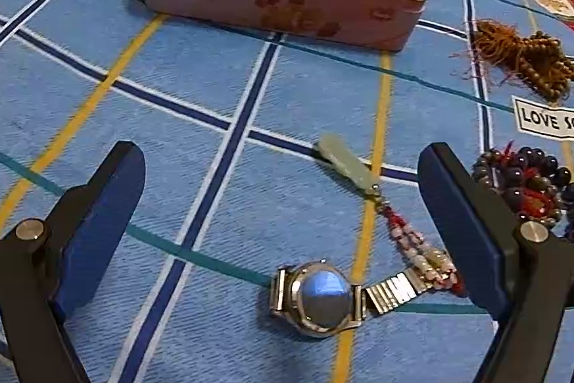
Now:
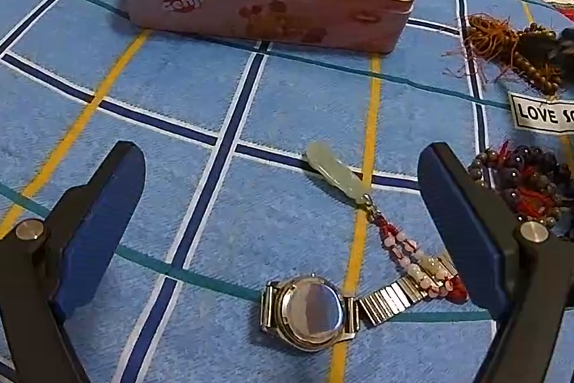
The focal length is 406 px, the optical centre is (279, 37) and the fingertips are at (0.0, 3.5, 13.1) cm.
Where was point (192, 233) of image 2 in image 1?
[202, 215]
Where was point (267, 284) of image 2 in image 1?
[278, 269]
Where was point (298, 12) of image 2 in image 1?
[314, 5]
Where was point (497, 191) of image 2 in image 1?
[500, 190]
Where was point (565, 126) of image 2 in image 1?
[566, 132]
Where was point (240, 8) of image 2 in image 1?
out of view
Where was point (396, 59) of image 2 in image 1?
[405, 57]
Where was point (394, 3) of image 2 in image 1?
[407, 2]
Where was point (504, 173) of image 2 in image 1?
[508, 172]
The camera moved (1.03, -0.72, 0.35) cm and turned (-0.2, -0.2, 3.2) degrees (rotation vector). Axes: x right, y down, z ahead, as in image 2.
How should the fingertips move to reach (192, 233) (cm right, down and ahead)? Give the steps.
Match in image 1: (202, 215)
Lens distortion: too large to triangulate
Depth ≈ 16.8 cm
Right of the camera ≈ -4.0 cm
Down from the camera ≈ 9.0 cm
From the fingertips = (right, down, depth) - fingertips = (-4.0, 9.0, 16.8) - (0.0, 3.5, 13.1) = (-4.0, 5.5, 3.7) cm
Would closing now pinch that exact spot? no
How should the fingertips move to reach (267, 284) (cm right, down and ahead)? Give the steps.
Match in image 1: (278, 269)
Lens distortion: too large to triangulate
Depth ≈ 14.2 cm
Right of the camera ≈ -0.5 cm
Down from the camera ≈ 10.0 cm
From the fingertips = (right, down, depth) - fingertips = (-0.5, 10.0, 14.2) - (0.0, 3.5, 13.1) = (-0.5, 6.5, 1.1) cm
Would closing now pinch that exact spot? no
